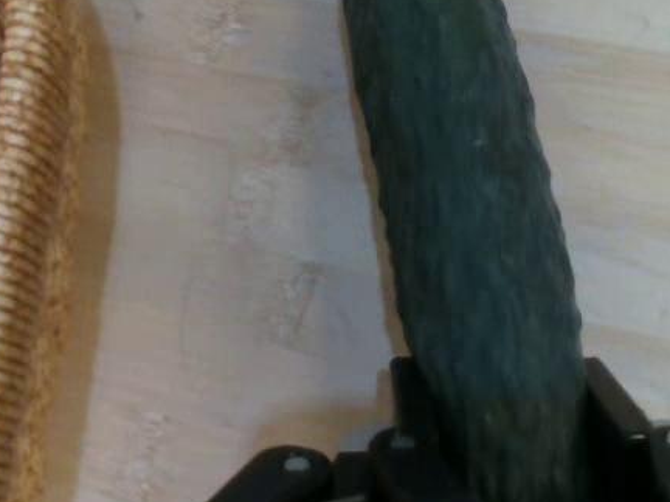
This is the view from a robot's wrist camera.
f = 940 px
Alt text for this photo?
A dark green cucumber at a black robot gripper, above a pale wooden surface beside a woven basket.
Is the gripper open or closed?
Open, with its jaws around the item.
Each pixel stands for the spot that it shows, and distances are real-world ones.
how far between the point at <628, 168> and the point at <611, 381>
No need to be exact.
4 inches
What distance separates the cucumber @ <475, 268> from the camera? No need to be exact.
6 inches
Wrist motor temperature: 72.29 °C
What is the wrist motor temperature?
72.29 °C
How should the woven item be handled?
Gently, by its rim, without crushing the weave.
